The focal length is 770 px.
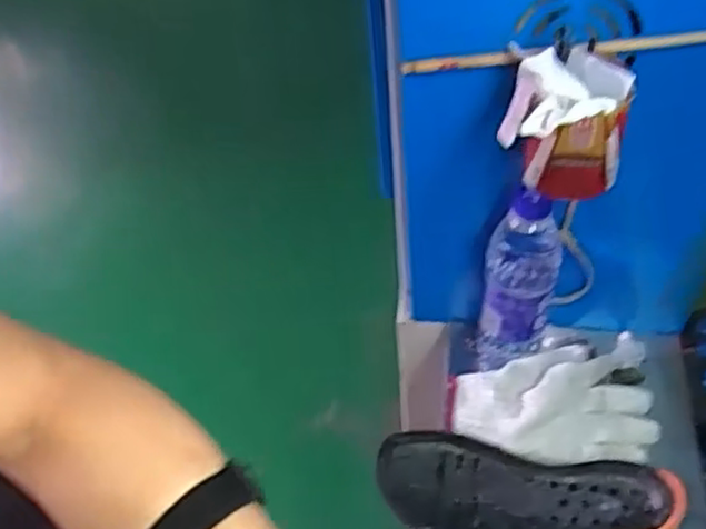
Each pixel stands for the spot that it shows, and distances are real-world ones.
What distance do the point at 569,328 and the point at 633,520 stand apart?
20.5 cm

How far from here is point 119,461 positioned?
0.368 meters

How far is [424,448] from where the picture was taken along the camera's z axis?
2.261ft

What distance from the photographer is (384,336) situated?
268.1 centimetres

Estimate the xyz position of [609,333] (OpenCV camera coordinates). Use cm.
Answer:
(26.0, 7.0, 77.5)

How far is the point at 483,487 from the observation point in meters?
0.678

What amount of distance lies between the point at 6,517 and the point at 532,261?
68.4cm

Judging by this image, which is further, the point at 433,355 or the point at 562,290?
the point at 433,355

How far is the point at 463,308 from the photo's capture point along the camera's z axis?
79.7cm

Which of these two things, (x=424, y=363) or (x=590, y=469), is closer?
(x=590, y=469)

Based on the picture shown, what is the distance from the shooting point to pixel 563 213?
661 millimetres

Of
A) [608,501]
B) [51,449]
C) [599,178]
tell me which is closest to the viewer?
[51,449]

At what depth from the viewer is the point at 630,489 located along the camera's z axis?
0.653m

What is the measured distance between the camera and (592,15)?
1.756ft

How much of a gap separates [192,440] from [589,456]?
1.407 ft

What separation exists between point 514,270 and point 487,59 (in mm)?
206

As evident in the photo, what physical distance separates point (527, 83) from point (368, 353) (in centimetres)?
220.6

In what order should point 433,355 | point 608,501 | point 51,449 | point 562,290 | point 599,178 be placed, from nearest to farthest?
point 51,449
point 599,178
point 608,501
point 562,290
point 433,355

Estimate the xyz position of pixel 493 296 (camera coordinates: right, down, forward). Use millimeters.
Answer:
(125, 28, 687)

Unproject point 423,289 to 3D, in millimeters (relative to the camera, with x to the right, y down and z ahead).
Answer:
(74, 26, 811)

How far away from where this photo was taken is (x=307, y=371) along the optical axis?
2.738m

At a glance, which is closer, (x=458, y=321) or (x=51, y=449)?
(x=51, y=449)

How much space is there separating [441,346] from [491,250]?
181 millimetres
